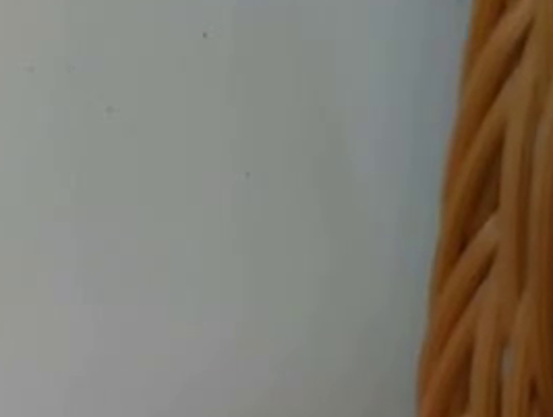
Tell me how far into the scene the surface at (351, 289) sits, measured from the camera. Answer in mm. The depth is 276 mm.
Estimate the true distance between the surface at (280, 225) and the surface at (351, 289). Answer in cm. About 2.5 cm, straight-line.
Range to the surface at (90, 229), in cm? About 23.5 cm.
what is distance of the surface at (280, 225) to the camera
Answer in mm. Estimated at 261 mm.
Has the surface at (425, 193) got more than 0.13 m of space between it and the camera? Yep.
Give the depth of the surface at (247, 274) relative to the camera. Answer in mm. That's 259 mm.
